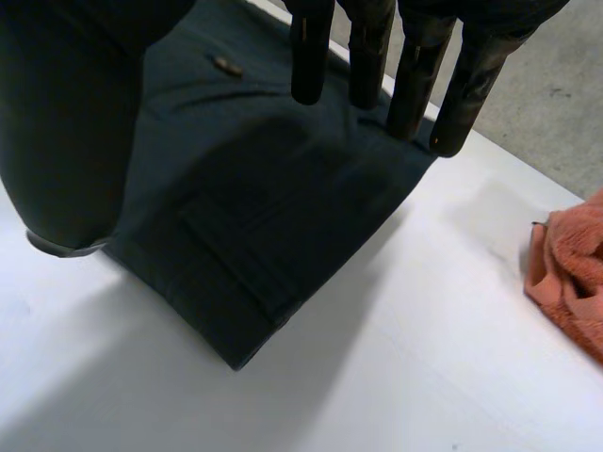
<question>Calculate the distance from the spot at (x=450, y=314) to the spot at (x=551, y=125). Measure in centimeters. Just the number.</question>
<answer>50.6</answer>
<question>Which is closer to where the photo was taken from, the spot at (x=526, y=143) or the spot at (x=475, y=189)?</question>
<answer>spot at (x=475, y=189)</answer>
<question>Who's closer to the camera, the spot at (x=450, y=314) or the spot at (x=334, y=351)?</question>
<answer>spot at (x=334, y=351)</answer>
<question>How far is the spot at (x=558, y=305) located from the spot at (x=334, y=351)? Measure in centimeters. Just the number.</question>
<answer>18.0</answer>
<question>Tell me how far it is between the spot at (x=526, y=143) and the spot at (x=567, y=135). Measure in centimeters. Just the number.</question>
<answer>5.5</answer>
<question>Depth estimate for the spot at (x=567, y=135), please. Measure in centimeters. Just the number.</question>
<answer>56.5</answer>
